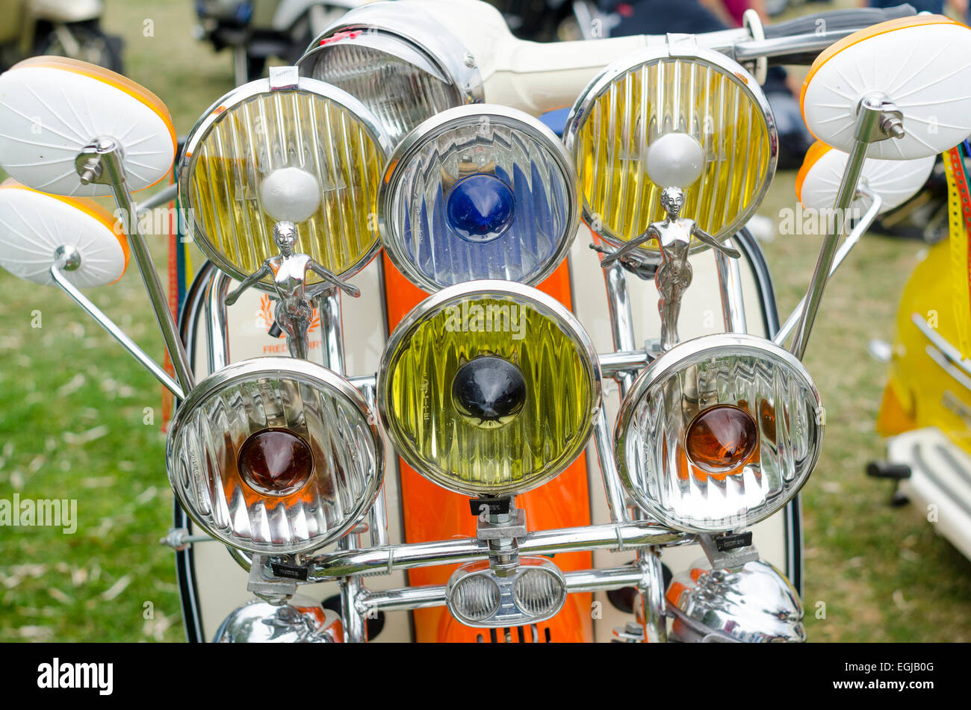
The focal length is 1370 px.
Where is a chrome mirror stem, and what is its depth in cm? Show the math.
Location: (865, 134)
Edges: (793, 353), (883, 99)
Size in the image = √((883 − 793)² + (353 − 99)²) = 269 px
Real size ≈ 17.7 cm
Depth = focal length × real size ÷ size in the image = 1370 × 17.7 ÷ 269 = 90.1 cm
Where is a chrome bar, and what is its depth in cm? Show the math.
Location: (482, 550)
Edges: (310, 567), (692, 535)
Size in the image = √((692 − 310)² + (567 − 535)²) = 383 px
Real size ≈ 27.1 cm
Depth = focal length × real size ÷ size in the image = 1370 × 27.1 ÷ 383 = 96.9 cm
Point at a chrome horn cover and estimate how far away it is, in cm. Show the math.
Location: (737, 606)
Edges: (668, 605), (802, 608)
Size in the image = √((802 − 668)² + (608 − 605)²) = 134 px
Real size ≈ 10.0 cm
Depth = focal length × real size ÷ size in the image = 1370 × 10.0 ÷ 134 = 102.2 cm
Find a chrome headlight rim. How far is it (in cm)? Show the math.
Location: (458, 295)
Edges: (382, 428), (579, 322)
Size in the image = √((579 − 382)² + (428 − 322)²) = 224 px
Real size ≈ 14.1 cm
Depth = focal length × real size ÷ size in the image = 1370 × 14.1 ÷ 224 = 86.2 cm
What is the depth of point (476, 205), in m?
0.913
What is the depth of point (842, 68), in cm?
87.7
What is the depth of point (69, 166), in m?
0.907
